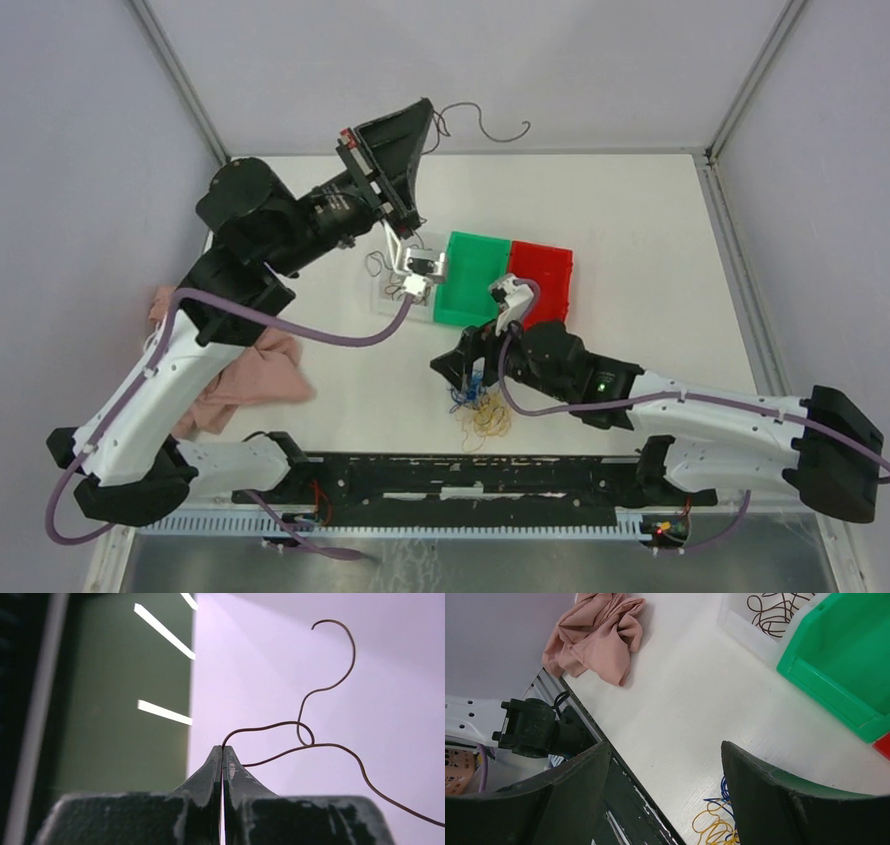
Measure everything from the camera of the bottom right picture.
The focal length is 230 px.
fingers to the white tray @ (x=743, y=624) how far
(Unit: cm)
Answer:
23.2
